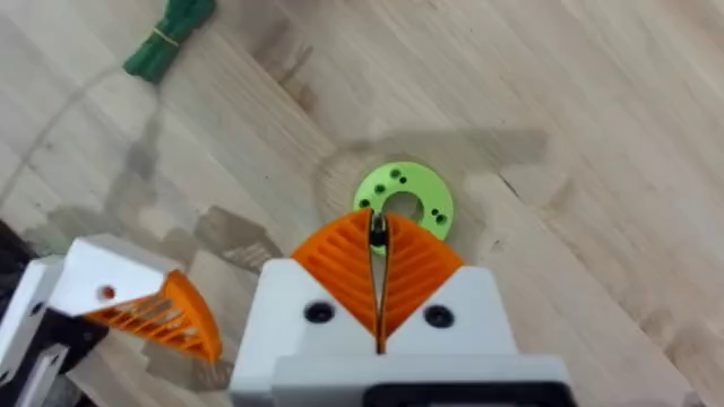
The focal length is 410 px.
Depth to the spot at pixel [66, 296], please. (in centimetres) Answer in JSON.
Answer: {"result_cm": 22.5}
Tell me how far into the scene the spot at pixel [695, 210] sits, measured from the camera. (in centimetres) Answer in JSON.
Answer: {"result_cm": 38.2}
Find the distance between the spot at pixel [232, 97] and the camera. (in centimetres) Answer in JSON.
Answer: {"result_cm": 37.9}
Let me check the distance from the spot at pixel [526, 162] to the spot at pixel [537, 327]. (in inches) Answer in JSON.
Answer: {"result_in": 6.4}
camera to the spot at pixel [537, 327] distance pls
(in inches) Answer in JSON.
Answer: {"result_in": 15.8}
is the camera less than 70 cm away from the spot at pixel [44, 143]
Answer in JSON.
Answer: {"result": true}
